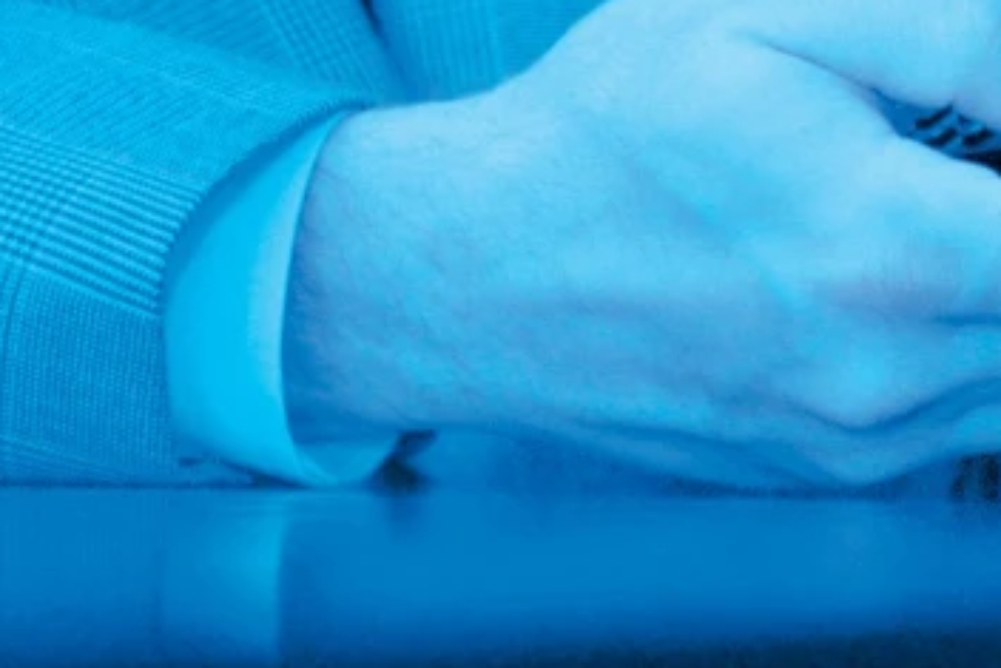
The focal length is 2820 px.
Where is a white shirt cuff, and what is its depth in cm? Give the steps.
Location: (251, 328)
Edges: (243, 171), (257, 473)
Apparent size = √((257 − 243)² + (473 − 171)²) = 302 px
Real size ≈ 5.8 cm
Depth = focal length × real size ÷ apparent size = 2820 × 5.8 ÷ 302 = 54.2 cm
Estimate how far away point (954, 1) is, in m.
0.479
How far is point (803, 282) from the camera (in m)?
0.496
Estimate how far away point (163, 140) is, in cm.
50.5
